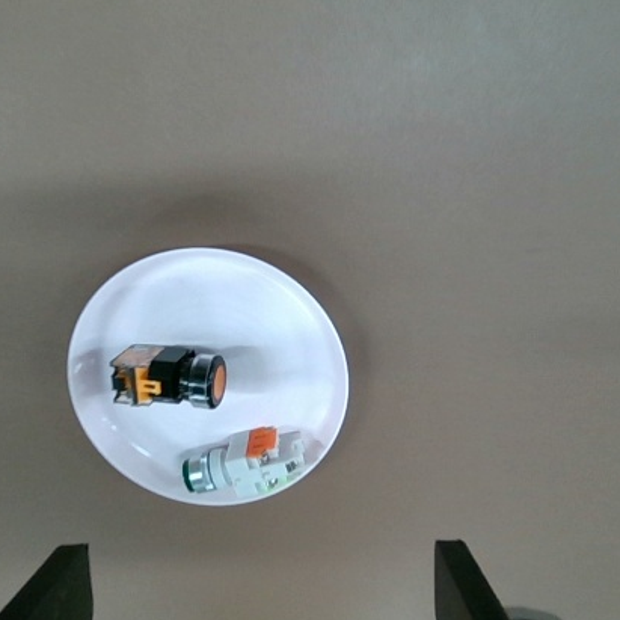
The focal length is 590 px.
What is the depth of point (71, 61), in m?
0.336
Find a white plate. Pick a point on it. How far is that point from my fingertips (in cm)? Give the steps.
Where the fingertips would meet: at (261, 553), depth ~ 16.4 cm
White plate: at (222, 300), depth ~ 37.7 cm
Ahead = object depth - fingertip depth = 37.7 - 16.4 = 21.3 cm
Right of the fingertips ~ -3.9 cm
Down from the fingertips ~ -8.5 cm
Straight-line distance = sqrt(ahead**2 + right**2 + down**2) = sqrt(21.3**2 + (-3.9)**2 + (-8.5)**2) = 23.3 cm
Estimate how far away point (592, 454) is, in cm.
41.0
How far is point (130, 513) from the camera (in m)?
0.439
